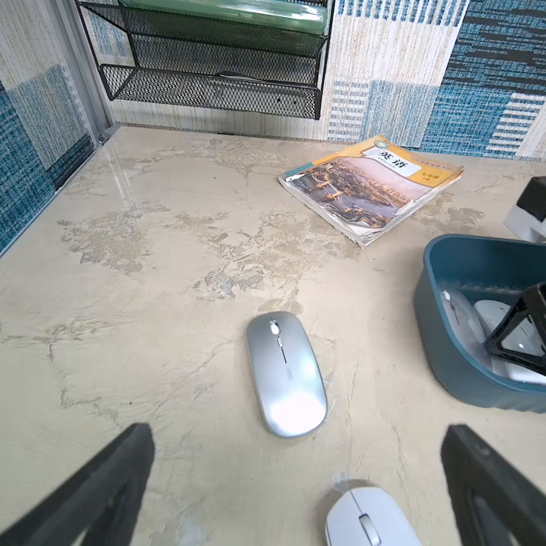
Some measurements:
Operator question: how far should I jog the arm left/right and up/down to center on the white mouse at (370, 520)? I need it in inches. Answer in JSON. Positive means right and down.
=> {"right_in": 1.7, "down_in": 5.5}
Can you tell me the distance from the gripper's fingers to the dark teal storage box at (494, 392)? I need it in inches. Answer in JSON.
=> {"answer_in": 8.2}
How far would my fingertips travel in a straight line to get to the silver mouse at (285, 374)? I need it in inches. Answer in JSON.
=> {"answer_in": 6.4}
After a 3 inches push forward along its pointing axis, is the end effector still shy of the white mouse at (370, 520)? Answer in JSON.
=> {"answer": false}
